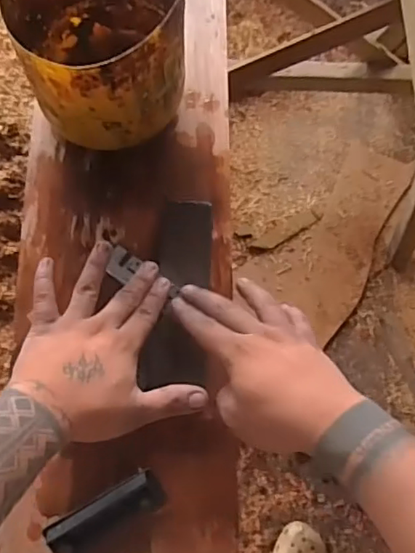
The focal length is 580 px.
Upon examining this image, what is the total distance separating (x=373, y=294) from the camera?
64.50 inches

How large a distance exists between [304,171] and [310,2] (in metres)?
0.539

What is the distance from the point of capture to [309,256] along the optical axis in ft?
5.348

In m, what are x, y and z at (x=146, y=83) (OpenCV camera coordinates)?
(-0.058, -0.182, 0.547)

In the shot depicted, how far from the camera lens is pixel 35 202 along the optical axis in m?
0.630

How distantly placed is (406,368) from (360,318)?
17.0cm

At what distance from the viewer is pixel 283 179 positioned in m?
1.719

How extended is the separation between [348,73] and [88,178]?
1039 mm

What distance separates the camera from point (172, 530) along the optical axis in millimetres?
529

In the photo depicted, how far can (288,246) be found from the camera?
1.638 m

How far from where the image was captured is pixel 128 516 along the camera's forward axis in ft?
1.667

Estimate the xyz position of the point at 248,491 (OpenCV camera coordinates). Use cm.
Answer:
(9.7, 52.0, 141.7)

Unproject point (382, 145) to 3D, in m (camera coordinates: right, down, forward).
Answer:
(0.530, -0.399, 1.828)

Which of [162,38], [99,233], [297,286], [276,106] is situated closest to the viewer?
[162,38]

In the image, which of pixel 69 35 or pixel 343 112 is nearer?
pixel 69 35

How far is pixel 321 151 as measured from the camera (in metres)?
1.773

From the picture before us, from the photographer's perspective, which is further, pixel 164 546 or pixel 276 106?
pixel 276 106

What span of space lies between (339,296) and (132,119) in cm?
112.8

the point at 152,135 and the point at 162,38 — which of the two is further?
the point at 152,135

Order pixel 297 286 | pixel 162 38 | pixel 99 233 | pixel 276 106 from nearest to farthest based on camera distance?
pixel 162 38
pixel 99 233
pixel 297 286
pixel 276 106

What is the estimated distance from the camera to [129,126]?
58.9 cm

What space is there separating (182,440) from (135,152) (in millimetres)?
317

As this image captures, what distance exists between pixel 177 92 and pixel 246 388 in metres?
0.322
